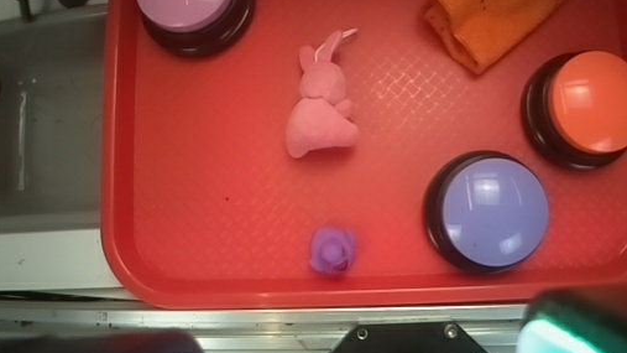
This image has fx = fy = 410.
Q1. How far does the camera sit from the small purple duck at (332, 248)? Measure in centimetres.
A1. 26.6 cm

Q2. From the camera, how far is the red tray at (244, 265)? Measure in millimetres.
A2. 283 mm

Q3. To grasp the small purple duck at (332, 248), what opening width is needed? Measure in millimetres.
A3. 31 mm

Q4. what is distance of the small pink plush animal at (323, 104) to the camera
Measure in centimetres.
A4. 26.0 cm

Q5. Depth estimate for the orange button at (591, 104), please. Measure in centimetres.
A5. 26.3 cm

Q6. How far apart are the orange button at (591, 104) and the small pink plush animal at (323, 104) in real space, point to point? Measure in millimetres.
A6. 176 mm

